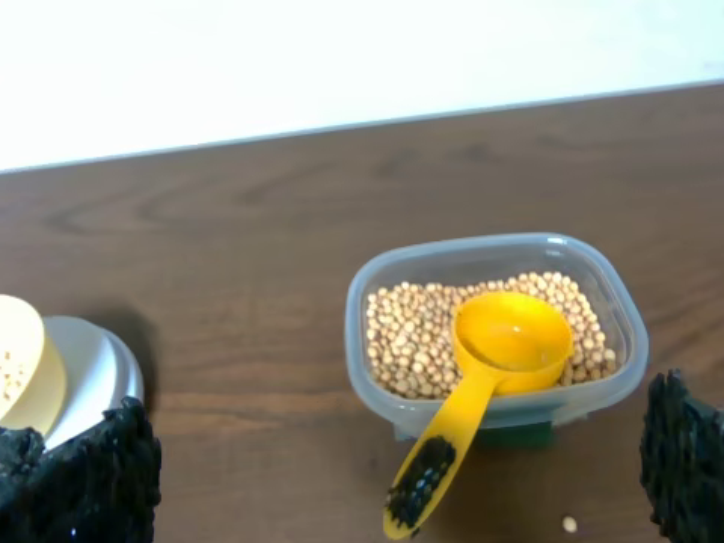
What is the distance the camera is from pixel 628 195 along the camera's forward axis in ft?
1.417

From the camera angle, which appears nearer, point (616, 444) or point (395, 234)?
point (616, 444)

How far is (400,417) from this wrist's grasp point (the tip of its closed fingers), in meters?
0.151

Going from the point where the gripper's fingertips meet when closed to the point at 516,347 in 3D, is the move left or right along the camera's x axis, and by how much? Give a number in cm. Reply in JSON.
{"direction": "right", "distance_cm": 8.2}

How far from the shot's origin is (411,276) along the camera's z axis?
1.036ft

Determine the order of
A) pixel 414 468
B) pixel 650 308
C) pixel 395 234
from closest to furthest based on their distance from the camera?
pixel 414 468 → pixel 650 308 → pixel 395 234

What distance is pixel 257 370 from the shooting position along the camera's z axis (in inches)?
13.93

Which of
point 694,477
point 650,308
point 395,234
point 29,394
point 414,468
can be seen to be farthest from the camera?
point 395,234

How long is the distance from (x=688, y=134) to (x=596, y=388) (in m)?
0.387

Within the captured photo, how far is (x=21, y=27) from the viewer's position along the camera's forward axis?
1.532 feet

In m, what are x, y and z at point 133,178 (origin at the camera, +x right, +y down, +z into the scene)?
(-0.245, -0.100, 0.537)

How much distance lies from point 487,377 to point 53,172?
0.550 metres

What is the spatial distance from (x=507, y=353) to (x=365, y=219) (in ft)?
0.715

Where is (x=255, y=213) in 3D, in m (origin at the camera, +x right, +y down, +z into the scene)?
(-0.101, -0.056, 0.473)

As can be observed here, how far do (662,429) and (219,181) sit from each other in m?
0.492

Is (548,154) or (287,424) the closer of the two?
(287,424)

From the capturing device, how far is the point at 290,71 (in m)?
0.510

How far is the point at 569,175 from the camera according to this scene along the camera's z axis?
1.506 ft

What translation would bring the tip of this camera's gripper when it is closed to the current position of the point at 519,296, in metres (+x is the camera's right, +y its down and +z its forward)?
(0.089, -0.020, 0.191)

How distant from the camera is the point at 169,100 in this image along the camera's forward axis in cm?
52.5

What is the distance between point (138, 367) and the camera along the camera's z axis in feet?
1.149

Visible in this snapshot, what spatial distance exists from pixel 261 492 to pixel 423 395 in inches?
4.64

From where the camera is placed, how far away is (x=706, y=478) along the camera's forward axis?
68 millimetres

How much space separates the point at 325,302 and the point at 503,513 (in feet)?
0.639

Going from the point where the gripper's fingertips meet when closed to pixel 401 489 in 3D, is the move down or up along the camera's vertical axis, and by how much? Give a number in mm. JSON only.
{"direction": "down", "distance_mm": 57}

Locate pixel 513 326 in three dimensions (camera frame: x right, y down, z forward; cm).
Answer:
(8.9, 3.2, 28.2)

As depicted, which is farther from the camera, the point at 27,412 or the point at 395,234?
the point at 395,234
